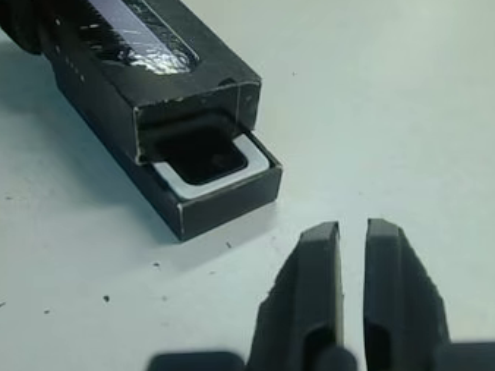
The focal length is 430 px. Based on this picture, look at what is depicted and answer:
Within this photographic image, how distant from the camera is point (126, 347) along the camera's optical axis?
5.98 inches

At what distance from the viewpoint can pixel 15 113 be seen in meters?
0.221

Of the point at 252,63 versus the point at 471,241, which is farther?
the point at 252,63

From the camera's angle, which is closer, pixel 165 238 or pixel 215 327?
pixel 215 327

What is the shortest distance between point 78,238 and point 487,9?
0.405m

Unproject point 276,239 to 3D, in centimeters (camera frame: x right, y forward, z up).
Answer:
(1.2, 18.9, -2.3)

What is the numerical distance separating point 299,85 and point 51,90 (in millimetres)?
124

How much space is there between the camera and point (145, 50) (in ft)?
0.616

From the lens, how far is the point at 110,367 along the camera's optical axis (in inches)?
5.79

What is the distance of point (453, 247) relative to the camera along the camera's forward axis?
7.75 inches

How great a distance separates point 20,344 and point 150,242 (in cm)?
5.3

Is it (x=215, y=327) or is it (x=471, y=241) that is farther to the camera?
(x=471, y=241)

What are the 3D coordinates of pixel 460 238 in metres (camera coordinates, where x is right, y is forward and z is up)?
(0.106, 0.201, -0.025)

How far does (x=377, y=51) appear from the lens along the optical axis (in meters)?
0.311

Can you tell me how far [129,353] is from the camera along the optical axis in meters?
0.151

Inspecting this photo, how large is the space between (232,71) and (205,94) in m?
0.018

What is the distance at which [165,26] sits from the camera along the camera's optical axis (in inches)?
7.88

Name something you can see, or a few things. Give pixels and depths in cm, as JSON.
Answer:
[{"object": "box", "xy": [221, 199], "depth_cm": 18.0}]
